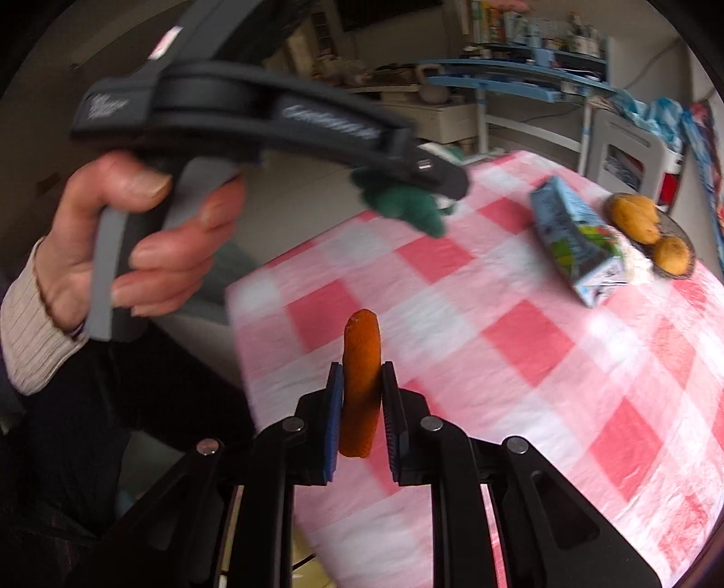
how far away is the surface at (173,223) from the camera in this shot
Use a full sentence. The surface at (173,223) sits 9.2 cm from the camera.
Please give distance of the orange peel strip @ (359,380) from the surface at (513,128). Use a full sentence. From the orange peel strip @ (359,380) to the surface at (513,128) it is 144.1 cm.
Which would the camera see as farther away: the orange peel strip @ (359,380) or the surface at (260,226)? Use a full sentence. For the orange peel strip @ (359,380) versus the surface at (260,226), the deeper object is the surface at (260,226).
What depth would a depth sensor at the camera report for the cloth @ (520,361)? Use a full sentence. The z-distance from the camera to the cloth @ (520,361) is 16.3 cm.
